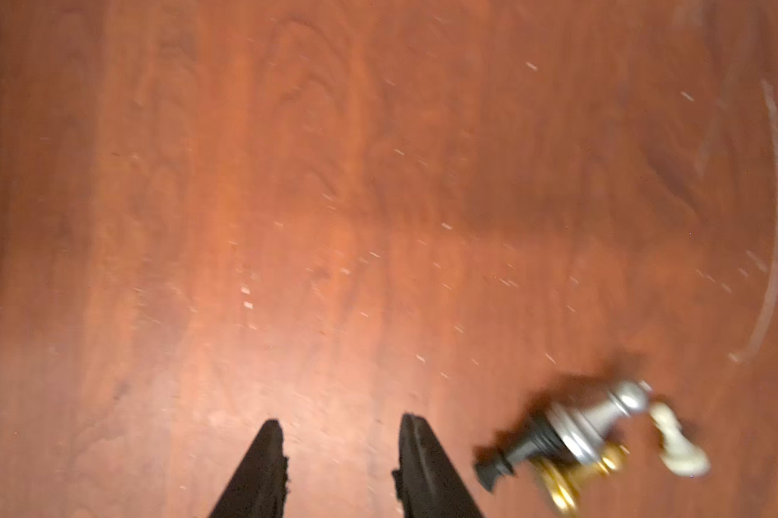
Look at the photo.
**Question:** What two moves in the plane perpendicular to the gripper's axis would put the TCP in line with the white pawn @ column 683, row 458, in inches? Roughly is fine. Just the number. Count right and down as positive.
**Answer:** 6, 3

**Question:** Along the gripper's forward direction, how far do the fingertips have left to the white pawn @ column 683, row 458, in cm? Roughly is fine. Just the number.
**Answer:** 5

